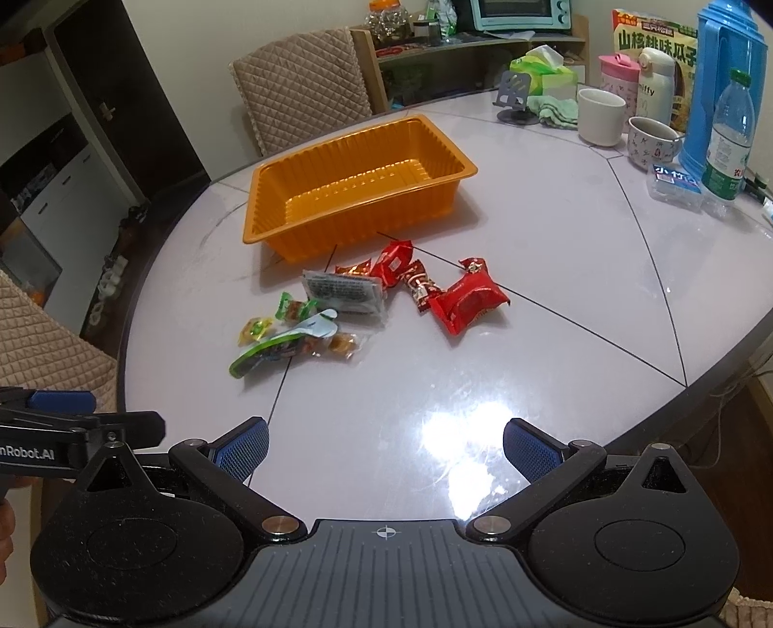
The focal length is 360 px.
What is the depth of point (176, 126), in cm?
221.1
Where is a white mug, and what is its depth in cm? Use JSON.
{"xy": [602, 109], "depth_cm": 41.0}
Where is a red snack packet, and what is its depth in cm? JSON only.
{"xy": [473, 295], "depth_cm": 30.9}
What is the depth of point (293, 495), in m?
0.272
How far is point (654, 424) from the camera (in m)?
0.234
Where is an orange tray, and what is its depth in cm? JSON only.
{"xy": [387, 177], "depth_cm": 50.9}
